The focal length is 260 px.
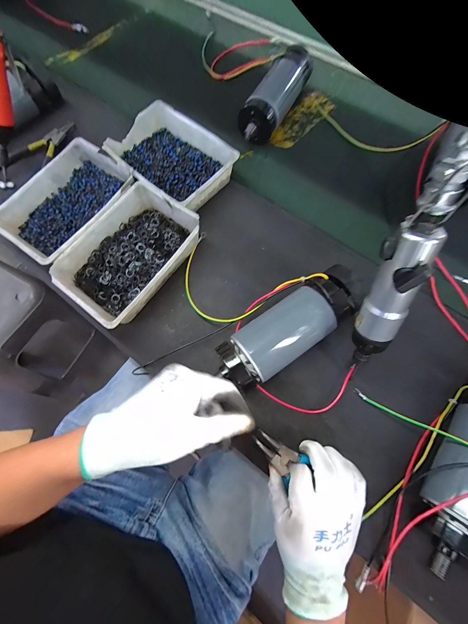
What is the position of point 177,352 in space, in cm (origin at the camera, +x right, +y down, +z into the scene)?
(-8.0, 5.8, 37.2)

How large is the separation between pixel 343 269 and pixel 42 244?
1.542 ft

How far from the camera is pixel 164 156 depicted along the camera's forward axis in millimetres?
494

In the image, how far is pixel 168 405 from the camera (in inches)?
9.60

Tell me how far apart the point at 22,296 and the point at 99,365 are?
0.407 meters

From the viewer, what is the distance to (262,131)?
1.624 ft

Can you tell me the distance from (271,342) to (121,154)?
1.451 ft

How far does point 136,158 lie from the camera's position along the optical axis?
494mm

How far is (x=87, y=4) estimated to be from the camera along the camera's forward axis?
2.451 ft

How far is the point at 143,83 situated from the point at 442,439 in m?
0.937

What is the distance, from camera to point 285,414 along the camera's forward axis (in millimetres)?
357

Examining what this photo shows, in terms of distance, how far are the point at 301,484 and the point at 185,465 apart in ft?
1.161

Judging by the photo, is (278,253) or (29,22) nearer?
(278,253)

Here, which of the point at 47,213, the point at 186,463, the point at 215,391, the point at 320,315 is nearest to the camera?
the point at 215,391

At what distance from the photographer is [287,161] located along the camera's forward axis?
1.677 ft

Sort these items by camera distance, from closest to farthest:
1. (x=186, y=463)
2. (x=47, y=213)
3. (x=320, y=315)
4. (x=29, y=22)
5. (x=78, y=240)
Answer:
(x=320, y=315) → (x=78, y=240) → (x=47, y=213) → (x=186, y=463) → (x=29, y=22)

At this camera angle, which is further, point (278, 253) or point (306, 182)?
point (306, 182)

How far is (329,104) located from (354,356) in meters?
0.560

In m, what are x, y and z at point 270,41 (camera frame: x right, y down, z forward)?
(0.086, -0.637, 0.620)

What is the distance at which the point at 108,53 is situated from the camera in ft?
2.159

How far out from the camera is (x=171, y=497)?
0.457 m

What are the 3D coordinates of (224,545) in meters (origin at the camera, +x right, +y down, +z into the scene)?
(-0.015, 0.365, 0.411)

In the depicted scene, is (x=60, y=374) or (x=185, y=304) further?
(x=60, y=374)
